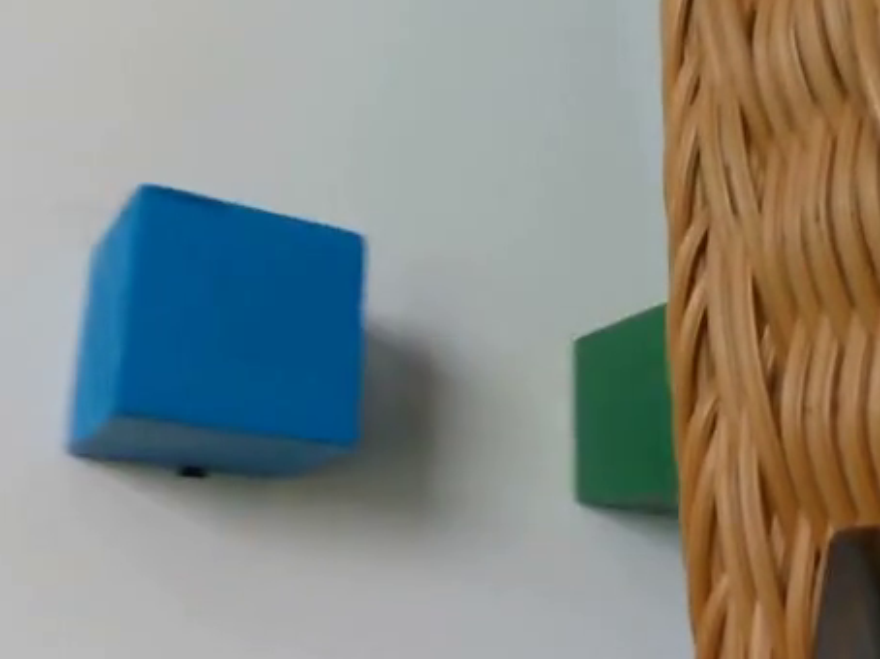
> When adding a border on one side to centre the green cube at (625, 439), which side is left without a border, left or right?
[A] left
[B] right
[A] left
> Looking through the camera, which side of the green cube at (625, 439) does the blue cube at (223, 332) sit on, right or left?
[A] left
[B] right
[A] left
> Which half of a non-mirrored copy of this photo contains the blue cube at (223, 332), left or right?
[A] left
[B] right
[A] left
